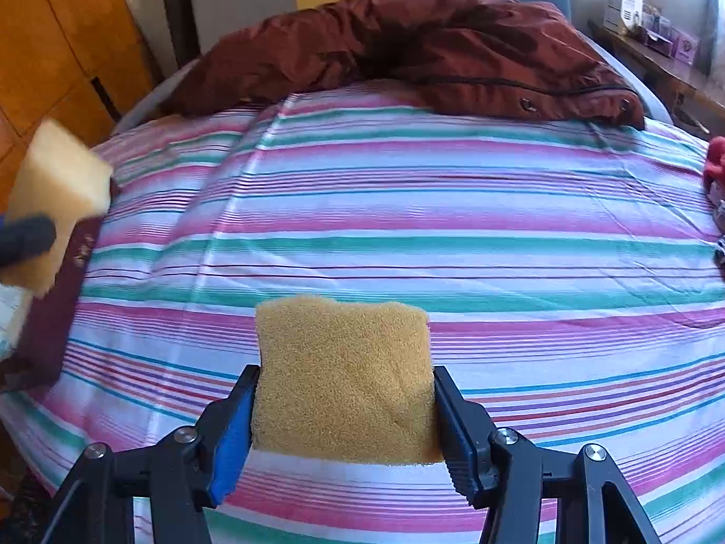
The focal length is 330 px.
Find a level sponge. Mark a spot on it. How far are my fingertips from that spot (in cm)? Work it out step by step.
Where the fingertips would meet: pixel (346, 375), depth ≈ 12.9 cm
Level sponge: pixel (346, 381), depth ≈ 9.9 cm
Ahead = object depth - fingertip depth = 9.9 - 12.9 = -3.0 cm
Right of the fingertips ≈ 0.0 cm
Down from the fingertips ≈ -0.7 cm
Distance = √(ahead² + right² + down²) = √((-3.0)² + 0.0² + (-0.7)²) = 3.1 cm
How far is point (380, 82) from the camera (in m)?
0.34
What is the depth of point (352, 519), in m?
0.12
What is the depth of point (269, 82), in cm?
32.7
